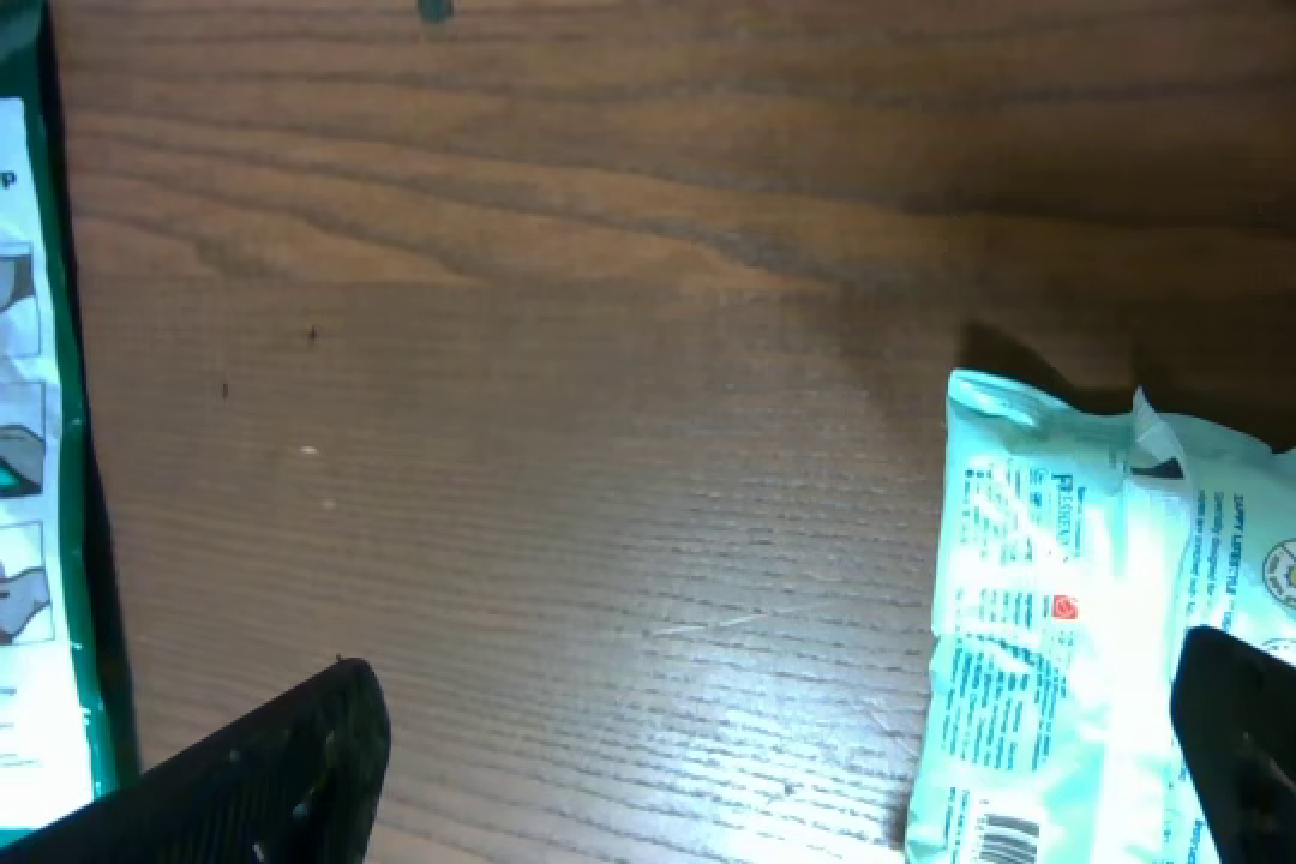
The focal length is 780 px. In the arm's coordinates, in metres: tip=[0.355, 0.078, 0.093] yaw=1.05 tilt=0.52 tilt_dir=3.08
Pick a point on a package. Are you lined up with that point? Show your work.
Package: at (1134, 529)
Spot straight below the gripper: (864, 582)
Gap right in the picture ≈ 0.057 m
Gap up in the picture ≈ 0.018 m
Picture right, in the arm's axes = (cos(yaw), sin(yaw)) = (cos(1.05), sin(1.05)) = (0.498, 0.867)
Picture up, in the arm's axes = (-sin(yaw), cos(yaw)) = (-0.867, 0.498)
Move = gap right × picture right + gap up × picture up = 0.057 × (0.498, 0.867) + 0.018 × (-0.867, 0.498) = (0.013, 0.058) m
New position = tip + move = (0.355, 0.078) + (0.013, 0.058) = (0.368, 0.136) m
Distance to move = √(0.013² + 0.058²) = 0.059 m
Lined up (within 0.02 m)? 0.059 ≥ 0.02, so no
